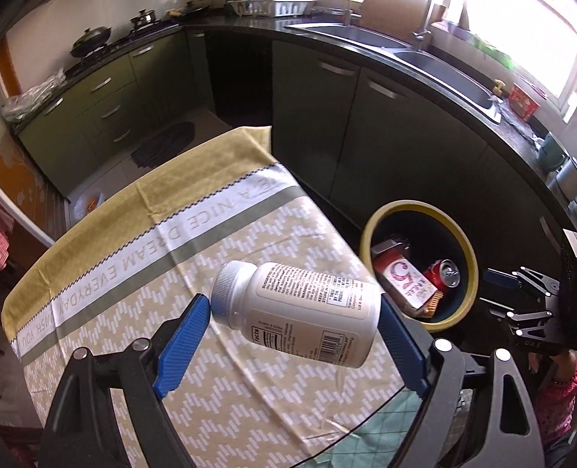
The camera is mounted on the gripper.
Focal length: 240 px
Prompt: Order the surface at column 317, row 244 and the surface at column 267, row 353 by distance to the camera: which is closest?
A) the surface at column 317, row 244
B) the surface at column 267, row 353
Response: B)

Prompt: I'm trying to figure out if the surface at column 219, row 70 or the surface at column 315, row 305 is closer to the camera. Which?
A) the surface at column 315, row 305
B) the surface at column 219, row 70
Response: A)

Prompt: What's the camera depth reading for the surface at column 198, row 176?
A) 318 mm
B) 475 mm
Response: A)

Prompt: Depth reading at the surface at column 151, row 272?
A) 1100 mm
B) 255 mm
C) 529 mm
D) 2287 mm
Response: B)

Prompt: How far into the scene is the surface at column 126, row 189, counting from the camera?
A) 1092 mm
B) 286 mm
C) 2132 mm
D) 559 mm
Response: B)

